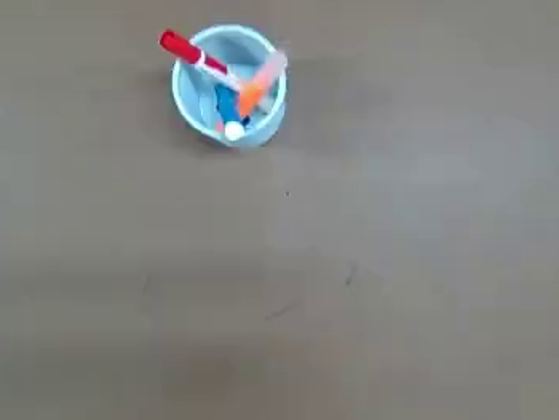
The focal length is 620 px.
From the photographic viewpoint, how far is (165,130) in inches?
23.79

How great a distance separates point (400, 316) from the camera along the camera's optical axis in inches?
22.97

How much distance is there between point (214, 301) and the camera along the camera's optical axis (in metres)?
0.597

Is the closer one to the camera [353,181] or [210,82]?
[210,82]

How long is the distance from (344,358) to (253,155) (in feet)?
0.698

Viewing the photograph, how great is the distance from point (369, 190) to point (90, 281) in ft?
0.918

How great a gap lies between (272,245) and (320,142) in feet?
0.353

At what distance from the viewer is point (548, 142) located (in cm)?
57.5

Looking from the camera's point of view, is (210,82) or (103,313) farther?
(103,313)

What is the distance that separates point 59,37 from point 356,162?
305 millimetres

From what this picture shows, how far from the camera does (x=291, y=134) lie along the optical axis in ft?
1.951

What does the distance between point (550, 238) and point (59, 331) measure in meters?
0.479

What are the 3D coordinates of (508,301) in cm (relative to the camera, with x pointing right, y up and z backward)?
(22.1, -8.8, -57.5)

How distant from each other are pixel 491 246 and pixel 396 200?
0.102 metres

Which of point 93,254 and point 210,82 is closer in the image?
point 210,82

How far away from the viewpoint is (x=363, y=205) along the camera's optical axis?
588 millimetres

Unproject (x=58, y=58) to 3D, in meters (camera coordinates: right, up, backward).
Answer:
(-0.207, 0.143, -0.613)

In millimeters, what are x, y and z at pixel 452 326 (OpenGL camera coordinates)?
(167, -113, -579)

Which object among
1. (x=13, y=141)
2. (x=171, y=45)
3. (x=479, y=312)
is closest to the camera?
(x=171, y=45)

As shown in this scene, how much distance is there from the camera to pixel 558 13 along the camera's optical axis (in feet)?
1.890

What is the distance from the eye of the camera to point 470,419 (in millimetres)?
577

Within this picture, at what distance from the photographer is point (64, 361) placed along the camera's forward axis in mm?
607

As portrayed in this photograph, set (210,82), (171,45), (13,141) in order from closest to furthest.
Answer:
(171,45), (210,82), (13,141)
